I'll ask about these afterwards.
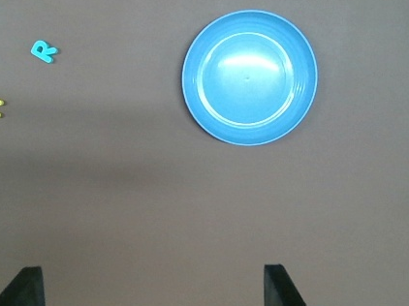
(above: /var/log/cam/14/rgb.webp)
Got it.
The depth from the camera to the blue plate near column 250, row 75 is 55.9 cm.
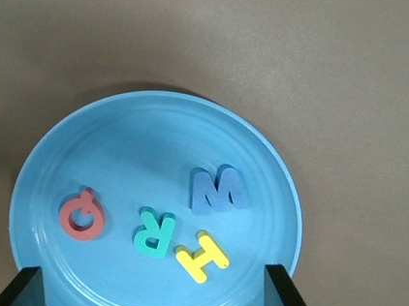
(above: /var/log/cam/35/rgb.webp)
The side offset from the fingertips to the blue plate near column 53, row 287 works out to 7.9 cm left.
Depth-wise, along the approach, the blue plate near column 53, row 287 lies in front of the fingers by 9.8 cm.
